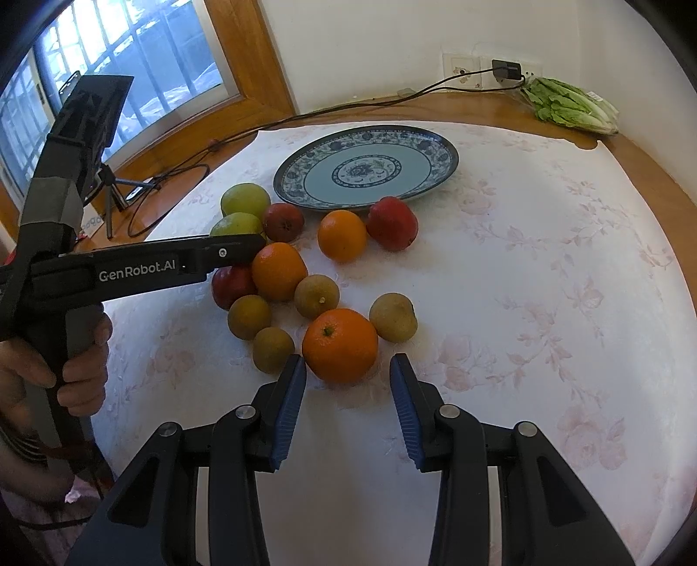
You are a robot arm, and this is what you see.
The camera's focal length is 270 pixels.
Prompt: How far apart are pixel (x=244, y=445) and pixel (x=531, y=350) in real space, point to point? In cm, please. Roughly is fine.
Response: ~14 centimetres

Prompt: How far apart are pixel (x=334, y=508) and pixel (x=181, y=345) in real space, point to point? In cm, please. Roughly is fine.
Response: ~15 centimetres

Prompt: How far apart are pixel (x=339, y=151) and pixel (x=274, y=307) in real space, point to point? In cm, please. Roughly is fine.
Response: ~21 centimetres

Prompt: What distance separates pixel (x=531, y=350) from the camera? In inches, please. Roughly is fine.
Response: ~5 inches

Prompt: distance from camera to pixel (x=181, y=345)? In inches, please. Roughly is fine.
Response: ~6 inches

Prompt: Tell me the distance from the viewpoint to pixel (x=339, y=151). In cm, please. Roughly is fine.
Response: ~28 centimetres

